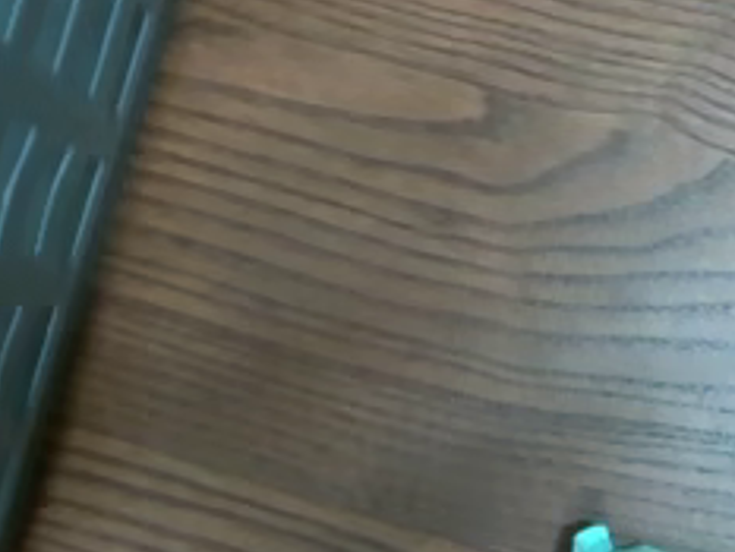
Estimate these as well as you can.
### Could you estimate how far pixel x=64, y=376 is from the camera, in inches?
Somewhere near 11.8 inches.

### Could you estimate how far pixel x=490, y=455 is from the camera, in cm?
Somewhere near 27.9 centimeters.

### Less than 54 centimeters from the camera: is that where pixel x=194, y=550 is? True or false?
True.

